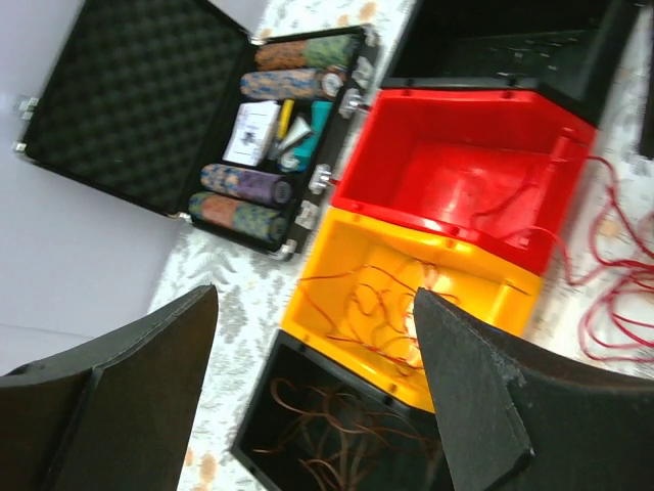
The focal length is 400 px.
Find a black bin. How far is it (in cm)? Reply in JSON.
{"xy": [557, 48], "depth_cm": 36.3}
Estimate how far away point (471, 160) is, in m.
0.383
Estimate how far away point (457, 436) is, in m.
0.104
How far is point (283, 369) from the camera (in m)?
0.365
